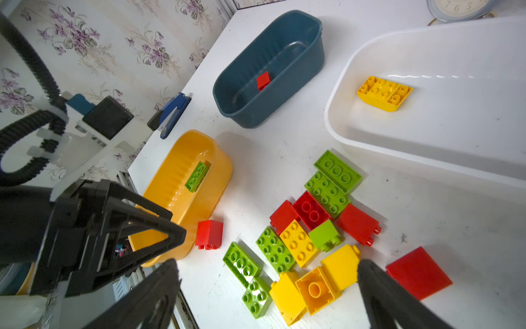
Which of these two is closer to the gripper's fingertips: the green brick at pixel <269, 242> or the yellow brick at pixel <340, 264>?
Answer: The yellow brick.
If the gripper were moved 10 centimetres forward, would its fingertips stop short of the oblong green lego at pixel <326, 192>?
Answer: Yes.
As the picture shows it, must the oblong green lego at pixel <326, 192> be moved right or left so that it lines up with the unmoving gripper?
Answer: Left.
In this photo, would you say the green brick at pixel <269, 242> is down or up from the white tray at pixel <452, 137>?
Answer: Down.
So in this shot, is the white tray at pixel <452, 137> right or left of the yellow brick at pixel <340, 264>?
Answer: Right.
